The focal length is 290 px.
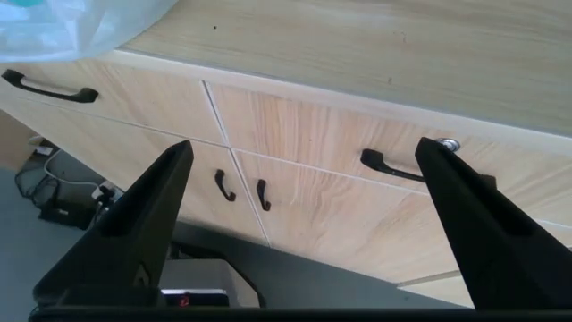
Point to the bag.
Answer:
[62,26]

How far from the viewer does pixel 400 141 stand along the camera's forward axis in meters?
0.253

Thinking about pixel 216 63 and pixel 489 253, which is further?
pixel 216 63

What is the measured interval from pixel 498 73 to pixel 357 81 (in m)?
0.107

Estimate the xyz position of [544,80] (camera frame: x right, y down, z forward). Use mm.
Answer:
(193, -59, 216)

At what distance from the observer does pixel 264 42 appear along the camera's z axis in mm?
251

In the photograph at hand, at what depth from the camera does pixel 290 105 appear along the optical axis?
0.819ft

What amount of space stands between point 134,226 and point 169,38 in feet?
0.753

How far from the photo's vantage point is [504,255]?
73mm

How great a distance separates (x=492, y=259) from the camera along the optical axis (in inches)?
3.03

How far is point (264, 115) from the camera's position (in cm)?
27.2

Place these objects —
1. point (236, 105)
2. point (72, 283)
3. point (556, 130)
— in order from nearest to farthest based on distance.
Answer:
point (72, 283) < point (556, 130) < point (236, 105)

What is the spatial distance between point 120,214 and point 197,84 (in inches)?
7.86

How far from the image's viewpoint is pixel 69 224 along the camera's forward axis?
107.5 cm

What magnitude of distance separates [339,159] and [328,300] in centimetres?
84.6

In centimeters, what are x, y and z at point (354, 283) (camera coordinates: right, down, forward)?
(24.0, 42.9, 101.9)

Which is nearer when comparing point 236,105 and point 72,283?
point 72,283

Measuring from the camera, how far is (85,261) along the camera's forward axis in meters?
0.067
